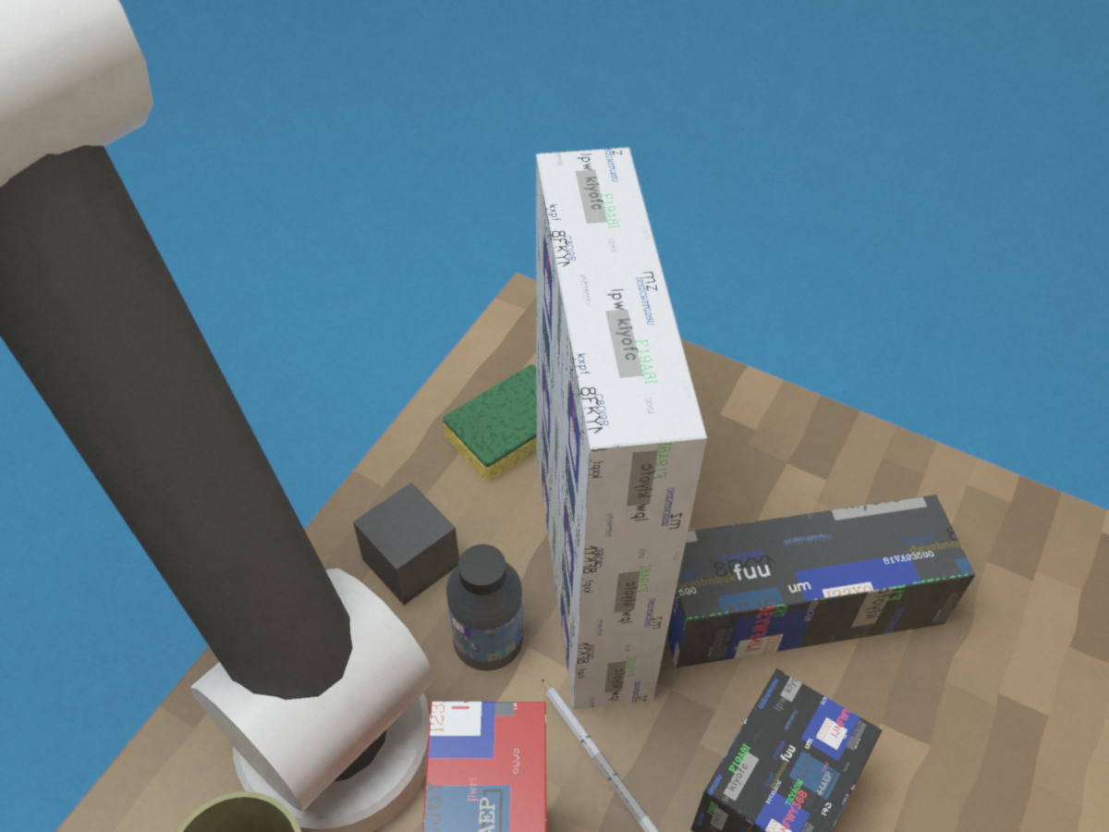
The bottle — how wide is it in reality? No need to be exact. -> 0.05 m
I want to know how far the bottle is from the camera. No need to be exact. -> 0.68 m
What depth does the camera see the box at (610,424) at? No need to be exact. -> 0.50 m
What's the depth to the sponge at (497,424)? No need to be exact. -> 0.84 m
